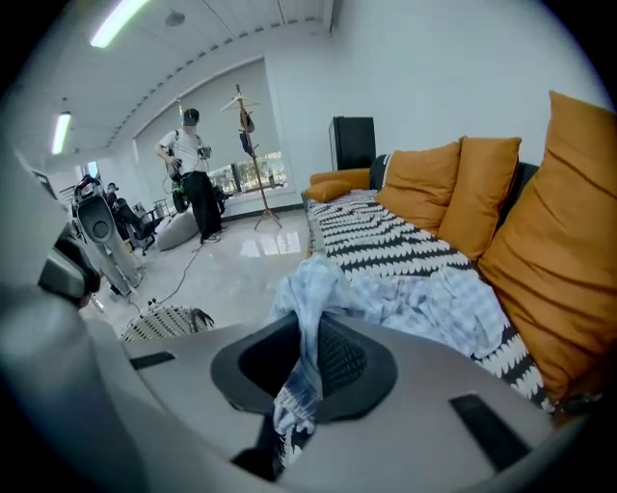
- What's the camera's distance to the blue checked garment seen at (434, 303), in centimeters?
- I'd estimate 17cm.
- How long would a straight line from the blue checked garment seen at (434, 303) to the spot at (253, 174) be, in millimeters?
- Roughly 2638mm.
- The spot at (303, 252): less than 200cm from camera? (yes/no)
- Yes
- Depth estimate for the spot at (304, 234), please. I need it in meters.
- It's about 1.46m away.
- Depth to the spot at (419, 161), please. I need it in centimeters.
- 46cm, roughly.
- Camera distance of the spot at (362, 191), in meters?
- That's 1.10m.
